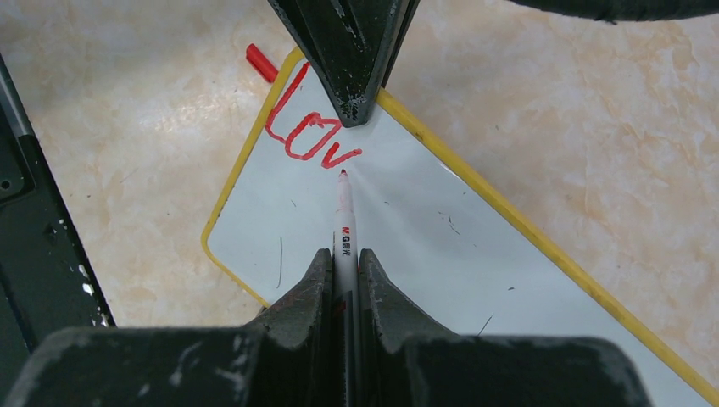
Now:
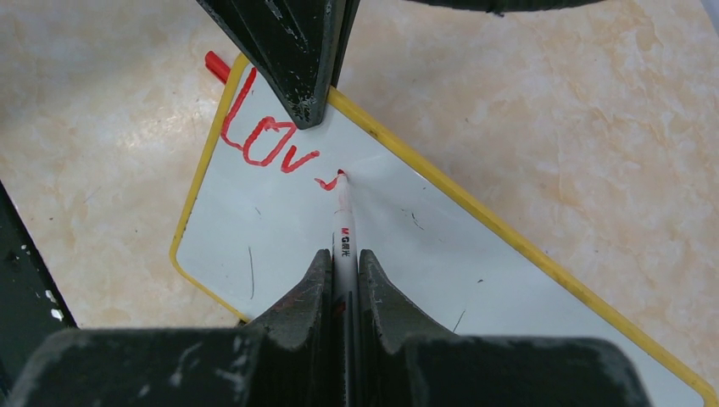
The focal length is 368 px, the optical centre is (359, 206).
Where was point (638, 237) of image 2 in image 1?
[661, 256]
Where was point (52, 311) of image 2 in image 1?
[84, 285]
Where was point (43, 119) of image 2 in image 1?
[88, 99]
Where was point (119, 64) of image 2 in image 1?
[164, 51]
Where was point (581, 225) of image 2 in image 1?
[604, 240]
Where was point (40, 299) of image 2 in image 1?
[73, 273]
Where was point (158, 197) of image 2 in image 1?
[192, 182]
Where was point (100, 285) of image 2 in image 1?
[130, 264]
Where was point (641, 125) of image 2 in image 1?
[672, 143]
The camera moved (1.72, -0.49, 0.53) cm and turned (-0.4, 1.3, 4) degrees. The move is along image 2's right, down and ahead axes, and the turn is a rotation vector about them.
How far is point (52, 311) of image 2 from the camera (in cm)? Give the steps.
Match in image 1: (84, 285)
Lens distortion: small
With the camera's turn undone = (84, 285) rotated by (0.4, -1.3, -4) degrees = (77, 303)
Parallax in x = 77 - 52 = 25 px
Pixels from centre = 77 - 359 = -282 px
Depth = (focal length × move right - pixels from centre × move ahead) / parallax = (368 × 1.72 - (-282) × 0.53) / 25 = (632.96 - (-149.46)) / 25 = 782.42 / 25 = 31.3 cm
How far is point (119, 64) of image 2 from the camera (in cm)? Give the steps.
Match in image 1: (164, 51)
Lens distortion: small
With the camera's turn undone = (164, 51) rotated by (0.4, -1.3, -4) degrees = (142, 60)
Parallax in x = 142 - 119 = 23 px
Pixels from centre = 142 - 359 = -217 px
Depth = (focal length × move right - pixels from centre × move ahead) / parallax = (368 × 1.72 - (-217) × 0.53) / 23 = (632.96 - (-115.01)) / 23 = 747.97 / 23 = 32.5 cm
